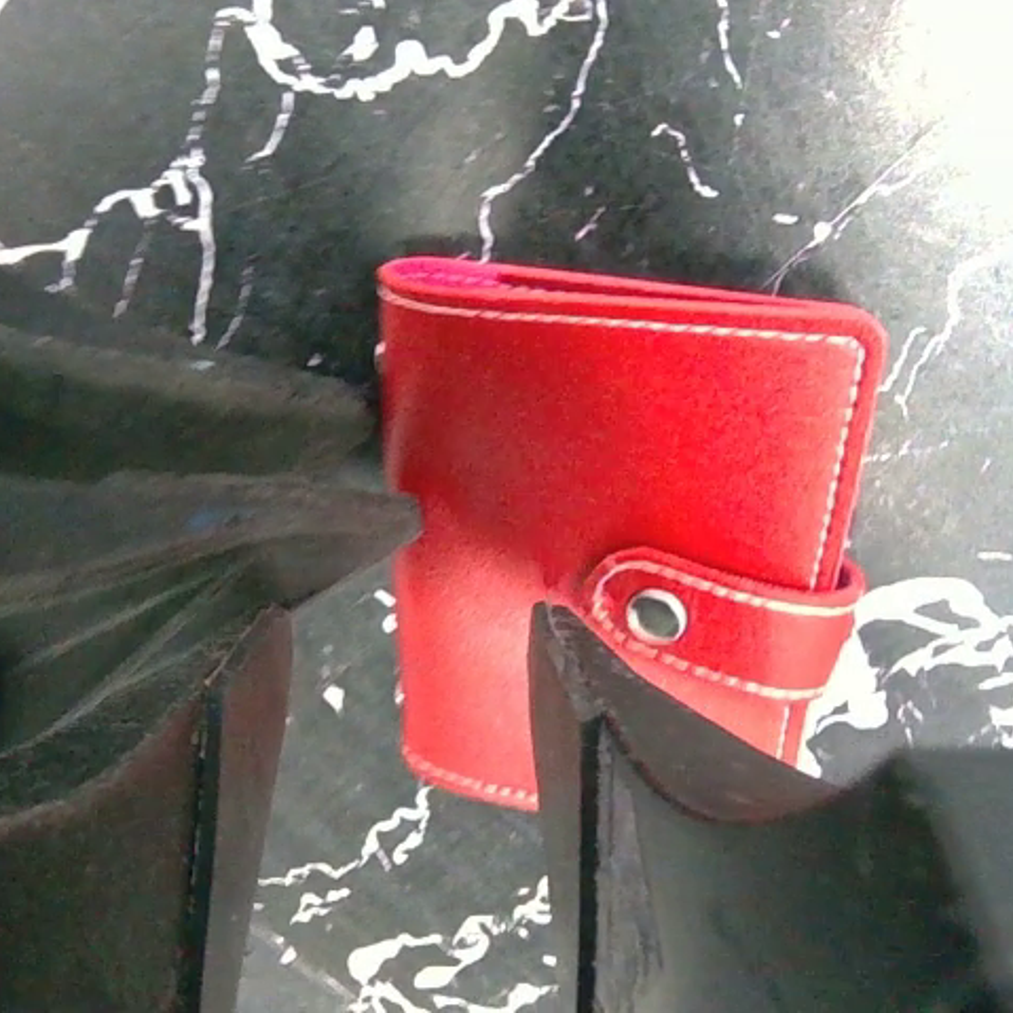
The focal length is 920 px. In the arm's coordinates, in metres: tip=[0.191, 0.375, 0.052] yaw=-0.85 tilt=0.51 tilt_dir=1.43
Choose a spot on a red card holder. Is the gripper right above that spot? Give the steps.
Red card holder: pixel (627, 419)
Where the gripper would land: (469, 527)
Error right in the picture ≈ 0.030 m
Error up in the picture ≈ 0.033 m
Picture right, in the arm's axes = (cos(yaw), sin(yaw)) = (cos(-0.85), sin(-0.85)) = (0.660, -0.751)
Picture up, in the arm's axes = (-sin(yaw), cos(yaw)) = (0.751, 0.660)
Move = error right × picture right + error up × picture up = 0.030 × (0.660, -0.751) + 0.033 × (0.751, 0.660) = (0.045, -0.001) m
Target = tip + move = (0.191, 0.375) + (0.045, -0.001) = (0.236, 0.374) m
Distance to move = √(0.045² + (-0.001)²) = 0.045 m
Lined up (within 0.02 m)? 0.045 ≥ 0.02, so no
